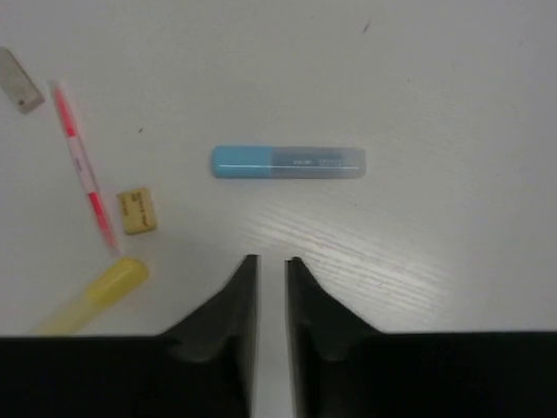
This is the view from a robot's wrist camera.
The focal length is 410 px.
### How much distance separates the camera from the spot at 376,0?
Estimated at 33.8 cm.

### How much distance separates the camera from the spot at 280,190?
Estimated at 32.0 cm.

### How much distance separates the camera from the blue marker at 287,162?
Estimated at 31.0 cm.

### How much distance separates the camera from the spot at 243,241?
Estimated at 31.5 cm.

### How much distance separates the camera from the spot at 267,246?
Estimated at 31.5 cm.

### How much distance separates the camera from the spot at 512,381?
Estimated at 3.2 cm.

